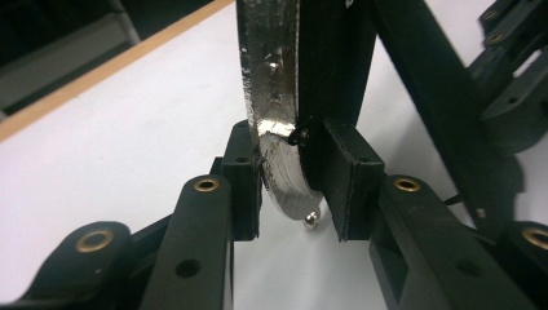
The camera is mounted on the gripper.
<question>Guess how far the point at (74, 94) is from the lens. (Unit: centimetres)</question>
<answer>35.2 cm</answer>
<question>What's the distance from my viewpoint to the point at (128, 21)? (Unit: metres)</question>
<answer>1.469 m</answer>
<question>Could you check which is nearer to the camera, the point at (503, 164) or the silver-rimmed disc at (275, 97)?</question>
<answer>The silver-rimmed disc at (275, 97)</answer>
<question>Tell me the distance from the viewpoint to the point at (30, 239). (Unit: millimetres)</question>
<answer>188 mm</answer>
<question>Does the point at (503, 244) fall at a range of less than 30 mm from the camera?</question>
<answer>No</answer>
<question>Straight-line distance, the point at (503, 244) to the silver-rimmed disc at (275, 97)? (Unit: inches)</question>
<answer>2.6 in</answer>
